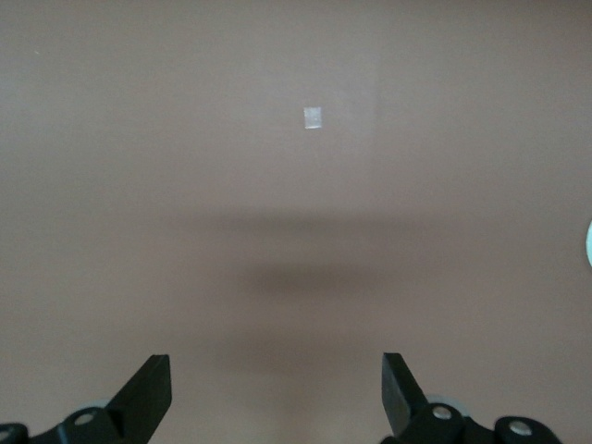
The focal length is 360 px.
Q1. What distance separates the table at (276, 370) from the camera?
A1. 24.4 in

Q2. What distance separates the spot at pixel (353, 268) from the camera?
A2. 22.7 in

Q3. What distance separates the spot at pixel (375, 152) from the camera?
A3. 21.2 in

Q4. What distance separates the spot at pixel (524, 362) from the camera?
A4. 23.3 in

